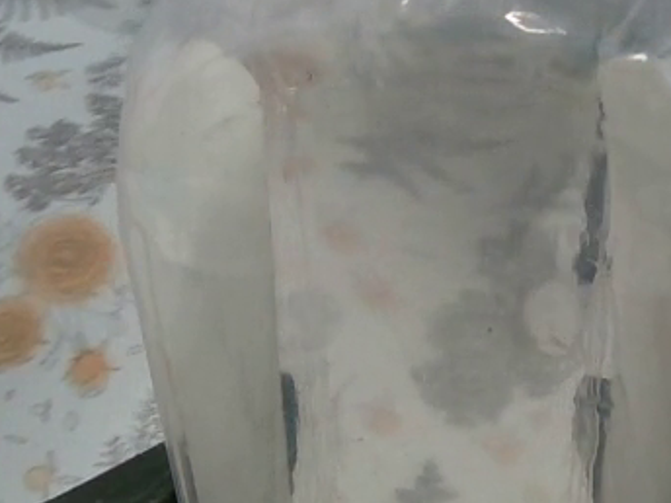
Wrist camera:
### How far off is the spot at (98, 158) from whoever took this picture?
That's 15.2 inches.

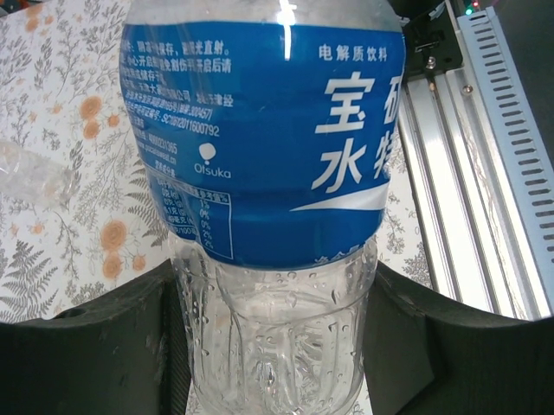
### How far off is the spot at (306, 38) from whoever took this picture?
That's 2.0 inches.

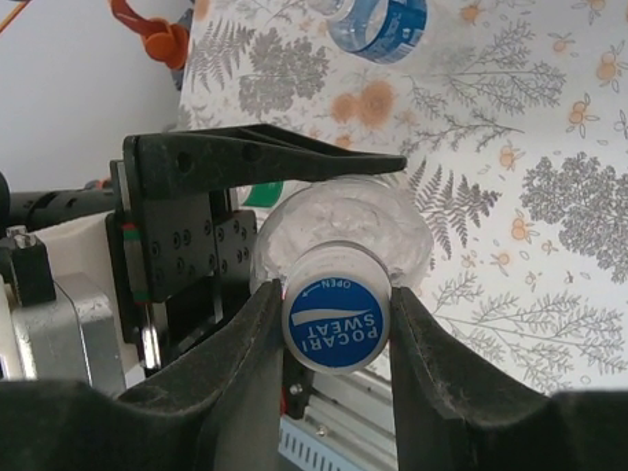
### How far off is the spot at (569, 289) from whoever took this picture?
That's 15.3 inches.

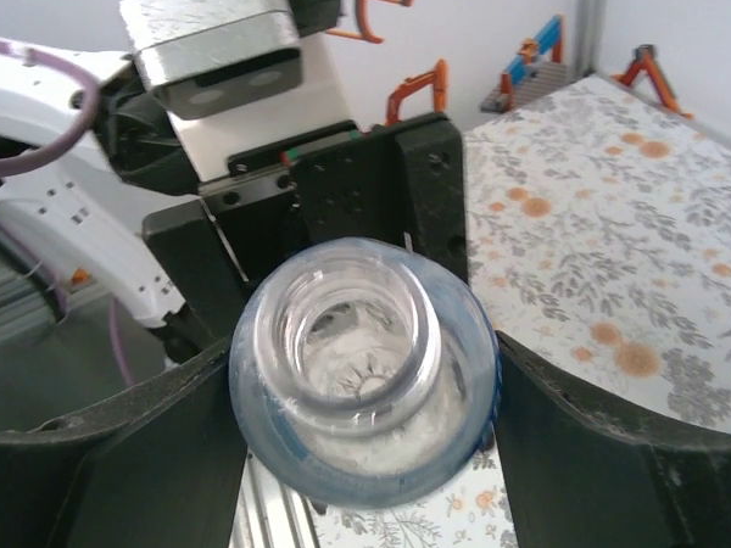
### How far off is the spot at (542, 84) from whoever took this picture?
That's 36.1 inches.

